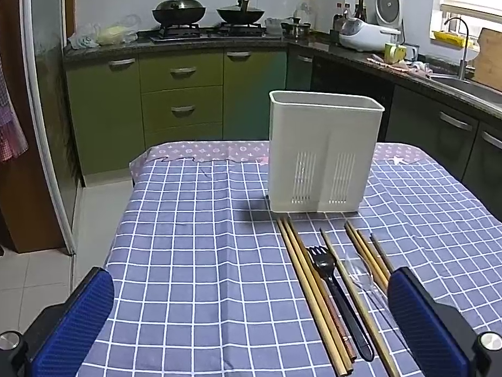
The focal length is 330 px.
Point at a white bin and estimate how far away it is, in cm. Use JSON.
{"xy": [323, 136], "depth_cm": 40.7}
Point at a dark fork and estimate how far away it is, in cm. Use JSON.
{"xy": [323, 263], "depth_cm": 37.4}
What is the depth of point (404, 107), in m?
1.139
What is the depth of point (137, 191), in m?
0.503
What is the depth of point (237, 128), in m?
2.042
